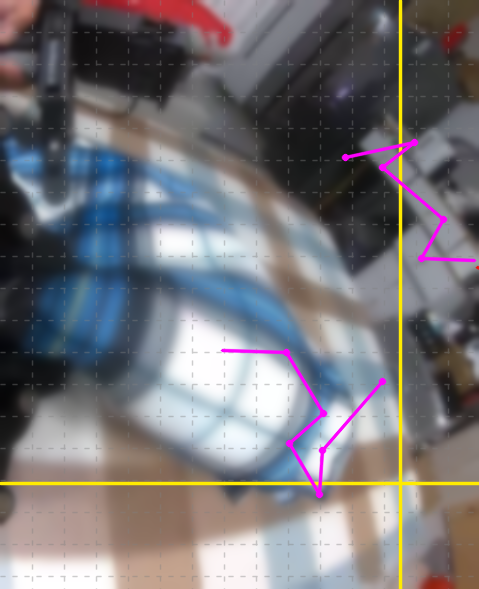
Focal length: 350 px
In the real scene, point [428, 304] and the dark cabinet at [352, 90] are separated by 134 cm, point to point.
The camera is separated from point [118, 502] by 14 cm.
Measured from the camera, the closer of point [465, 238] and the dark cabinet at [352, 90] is point [465, 238].
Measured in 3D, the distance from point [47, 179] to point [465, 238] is 155 cm.
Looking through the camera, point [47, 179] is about 17 cm away.
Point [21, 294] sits 8 cm from the camera.
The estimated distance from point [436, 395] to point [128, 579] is 115 cm.
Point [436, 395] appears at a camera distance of 100 cm.
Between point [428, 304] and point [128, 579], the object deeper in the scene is point [428, 304].
